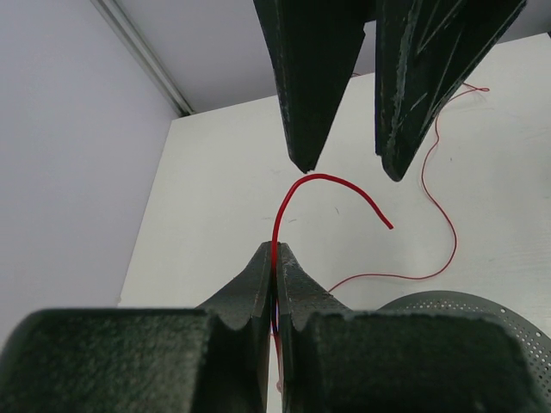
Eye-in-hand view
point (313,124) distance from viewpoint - 13.5 centimetres
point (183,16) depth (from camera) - 60.2 centimetres
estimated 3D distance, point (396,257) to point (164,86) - 57.9 centimetres
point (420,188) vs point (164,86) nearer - point (420,188)
